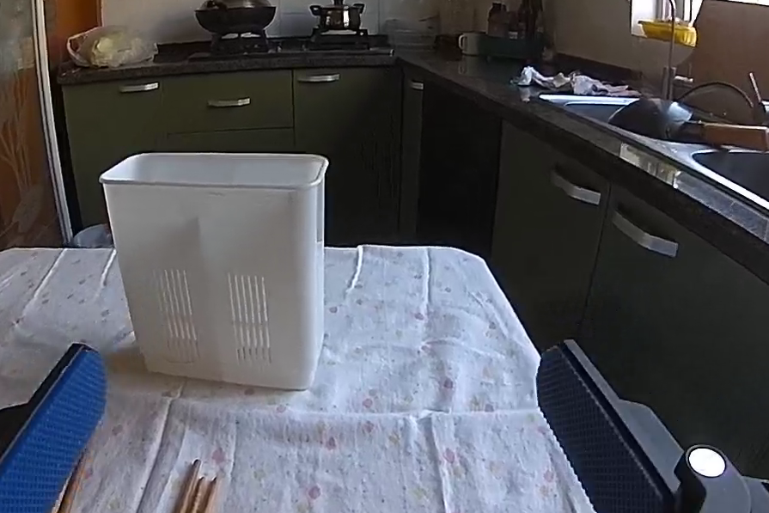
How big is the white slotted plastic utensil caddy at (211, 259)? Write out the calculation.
True span ≈ 16.5 cm
Endpoints: (208, 379), (214, 153)
Span in the image = sqrt((214 - 208)^2 + (379 - 153)^2) = 226 px
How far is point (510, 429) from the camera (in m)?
0.32
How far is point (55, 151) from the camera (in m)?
1.82
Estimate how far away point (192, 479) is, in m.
0.28
